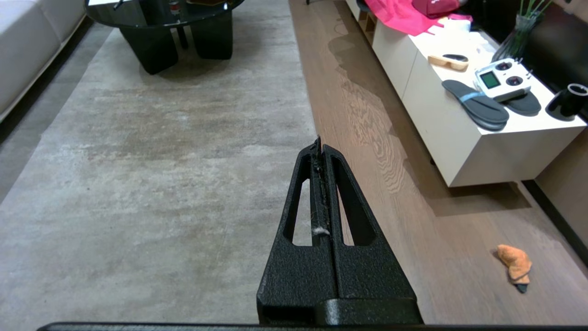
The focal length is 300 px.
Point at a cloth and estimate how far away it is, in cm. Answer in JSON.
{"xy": [514, 266], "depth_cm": 106.6}
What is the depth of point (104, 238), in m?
1.177
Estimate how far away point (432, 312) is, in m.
1.006
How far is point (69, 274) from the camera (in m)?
1.088
